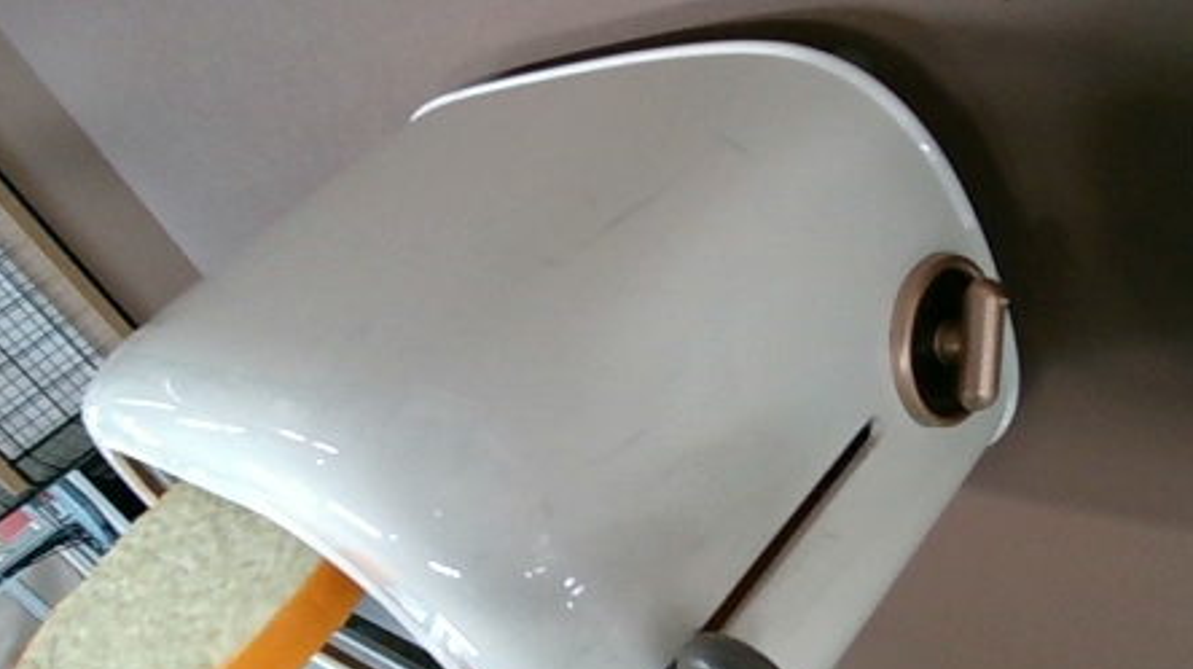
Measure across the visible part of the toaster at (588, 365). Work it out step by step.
Actual span ≈ 15.3 cm
Endpoints: (392, 612), (835, 58)
Apparent span = √((835 - 392)² + (612 - 58)²) = 709 px
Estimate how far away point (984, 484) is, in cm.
34.1
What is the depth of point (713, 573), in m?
0.196
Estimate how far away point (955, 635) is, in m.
0.419
